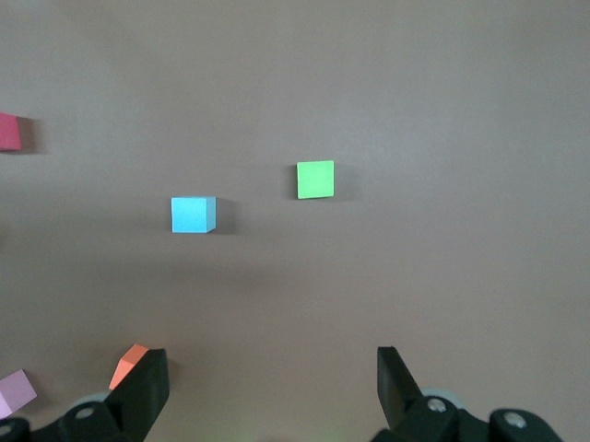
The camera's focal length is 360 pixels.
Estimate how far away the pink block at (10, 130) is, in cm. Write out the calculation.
Real size ≈ 6.0 cm
Edge pixels: (10, 115), (10, 150)
Size in pixels = 150 − 115 = 35 px
Depth = focal length × real size ÷ size in pixels = 360 × 6.0 ÷ 35 = 61.7 cm
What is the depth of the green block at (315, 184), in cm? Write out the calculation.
Real size ≈ 5.9 cm
Edge pixels: (315, 161), (316, 197)
Size in pixels = √((316 − 315)² + (197 − 161)²) = 36 px
Depth = focal length × real size ÷ size in pixels = 360 × 5.9 ÷ 36 = 59.0 cm
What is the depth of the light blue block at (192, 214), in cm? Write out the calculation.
Real size ≈ 7.2 cm
Edge pixels: (171, 214), (215, 214)
Size in pixels = 215 − 171 = 44 px
Depth = focal length × real size ÷ size in pixels = 360 × 7.2 ÷ 44 = 58.9 cm
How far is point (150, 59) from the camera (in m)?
0.627
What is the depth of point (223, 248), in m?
0.670
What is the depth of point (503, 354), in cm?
67.8
